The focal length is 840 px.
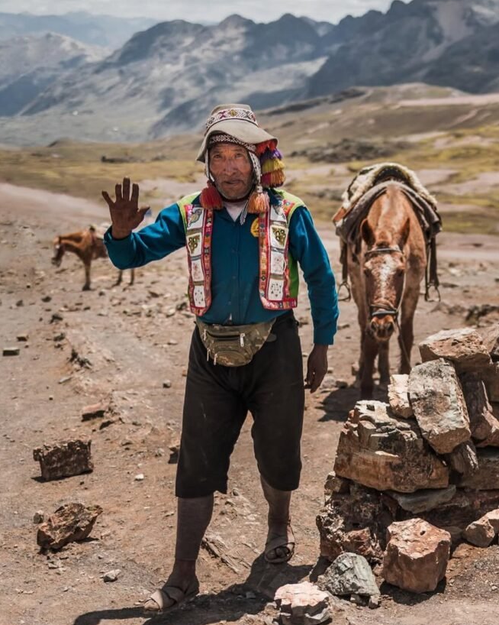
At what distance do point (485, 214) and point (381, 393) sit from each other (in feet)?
90.9

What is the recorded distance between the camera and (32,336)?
47.9ft

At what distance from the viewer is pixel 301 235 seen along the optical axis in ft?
18.1

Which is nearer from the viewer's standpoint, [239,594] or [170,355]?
[239,594]

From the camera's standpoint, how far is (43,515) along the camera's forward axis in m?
7.48

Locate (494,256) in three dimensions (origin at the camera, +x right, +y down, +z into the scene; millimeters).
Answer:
(7317, -1677, 24951)

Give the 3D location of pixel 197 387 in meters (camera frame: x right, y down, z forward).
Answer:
(-0.35, 0.51, 5.70)

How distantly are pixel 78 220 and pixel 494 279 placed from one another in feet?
58.3

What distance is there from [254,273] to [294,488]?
1596 mm

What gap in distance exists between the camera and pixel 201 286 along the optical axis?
547 centimetres

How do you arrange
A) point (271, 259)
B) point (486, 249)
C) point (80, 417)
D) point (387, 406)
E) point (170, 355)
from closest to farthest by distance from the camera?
point (271, 259) → point (387, 406) → point (80, 417) → point (170, 355) → point (486, 249)

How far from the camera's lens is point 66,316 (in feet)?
50.9

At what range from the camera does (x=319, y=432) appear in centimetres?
931

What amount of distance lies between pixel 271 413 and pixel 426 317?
9250 millimetres

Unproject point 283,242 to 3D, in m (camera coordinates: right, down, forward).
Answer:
(0.22, -0.45, 5.44)

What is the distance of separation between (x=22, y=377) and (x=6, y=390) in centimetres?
62

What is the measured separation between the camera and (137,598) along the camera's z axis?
5923mm

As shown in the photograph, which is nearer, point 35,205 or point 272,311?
point 272,311

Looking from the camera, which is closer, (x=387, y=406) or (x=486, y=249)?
(x=387, y=406)

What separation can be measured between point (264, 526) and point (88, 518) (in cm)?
146

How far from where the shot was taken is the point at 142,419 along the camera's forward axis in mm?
9840

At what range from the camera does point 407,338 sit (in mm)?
10599

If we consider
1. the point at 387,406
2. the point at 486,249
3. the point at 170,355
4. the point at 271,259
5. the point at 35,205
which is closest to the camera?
the point at 271,259
